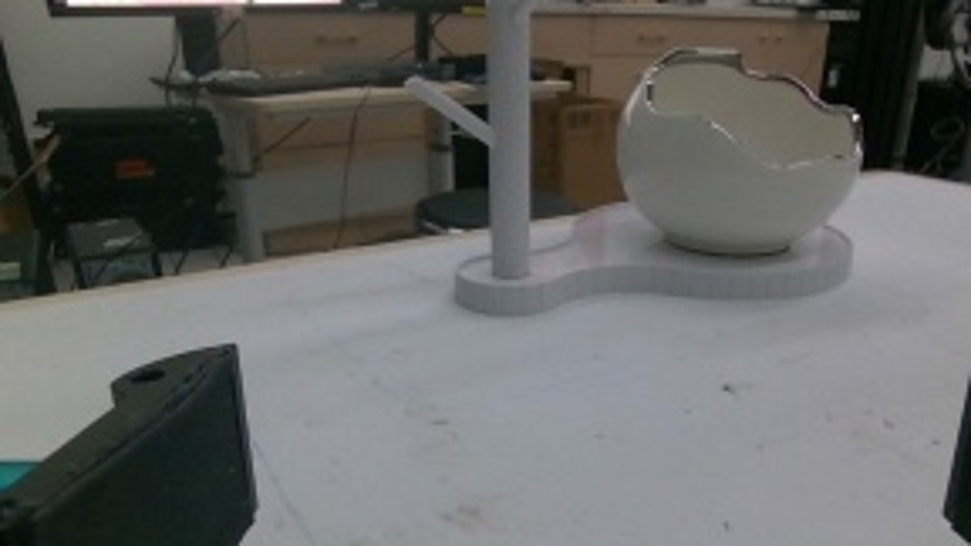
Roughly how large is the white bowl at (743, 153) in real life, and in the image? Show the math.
True span ≈ 12.3 cm
Opposite edges: (629, 109), (834, 211)
Span in the image = √((834 - 629)² + (211 - 109)²) = 229 px
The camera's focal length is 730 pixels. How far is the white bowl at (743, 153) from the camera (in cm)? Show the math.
Depth = focal length × true span / span in the image = 730 × 12.3 / 229 = 39.2 cm
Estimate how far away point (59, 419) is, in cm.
26.5
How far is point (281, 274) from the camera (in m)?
0.417
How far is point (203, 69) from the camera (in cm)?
162.6
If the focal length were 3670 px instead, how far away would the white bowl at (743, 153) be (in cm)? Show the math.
Depth = focal length × true span / span in the image = 3670 × 12.3 / 229 = 197.1 cm
